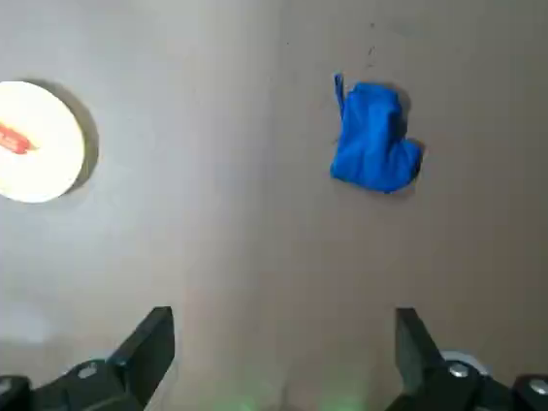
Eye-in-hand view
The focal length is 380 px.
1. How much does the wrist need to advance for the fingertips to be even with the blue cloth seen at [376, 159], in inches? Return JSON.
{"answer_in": 15.7}
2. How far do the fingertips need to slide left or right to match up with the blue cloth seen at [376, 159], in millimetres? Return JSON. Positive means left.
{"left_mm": -107}
